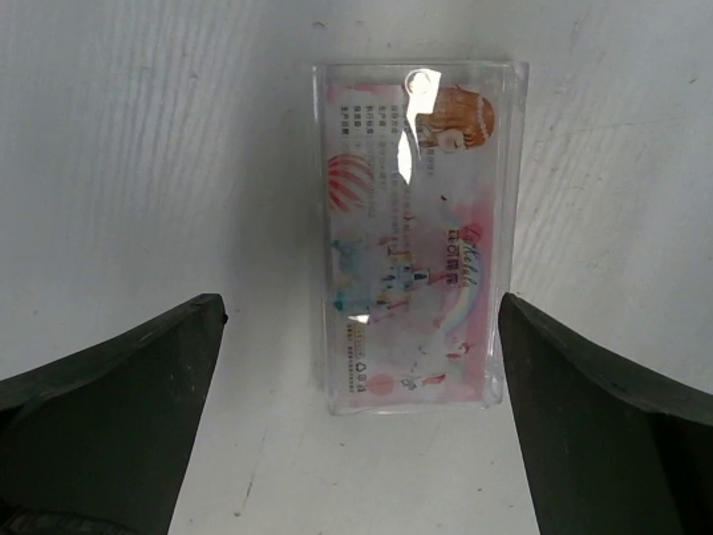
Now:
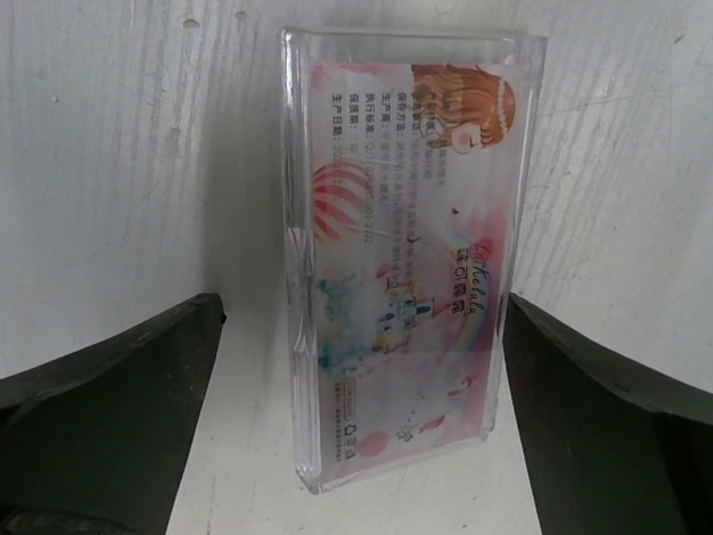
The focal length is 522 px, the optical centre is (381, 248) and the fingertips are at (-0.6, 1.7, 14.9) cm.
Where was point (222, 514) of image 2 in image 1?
[266, 466]
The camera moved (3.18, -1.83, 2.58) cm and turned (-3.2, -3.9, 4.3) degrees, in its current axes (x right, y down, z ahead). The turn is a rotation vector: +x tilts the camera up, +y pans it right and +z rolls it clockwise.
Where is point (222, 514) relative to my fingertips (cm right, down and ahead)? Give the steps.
Same point in image 1: (266, 466)
Lens distortion: small
Without the rotation = (266, 466) rotated by (3.2, 3.9, -4.3) degrees = (320, 437)
Shift in x = 320 − 222 = 98 px
Pixels from centre = 320 − 381 = -61 px
Depth = (focal length × move right − pixels from centre × move ahead) / shift = (522 × 3.18 − (-61) × 2.58) / 98 = (1659.96 − (-157.38)) / 98 = 1817.34 / 98 = 18.5 cm
Right of the camera = (x − centre x) × depth / focal length = (222 − 381) × 18.5 / 522 = -5.6 cm
Down from the camera = (y − centre y) × depth / focal length = (514 − 248) × 18.5 / 522 = 9.4 cm
Offset = (right, down, depth) − fingertips = (-5.6, 9.4, 18.5) − (-0.6, 1.7, 14.9) = (-5.0, 7.7, 3.6) cm
Between the fingers? no
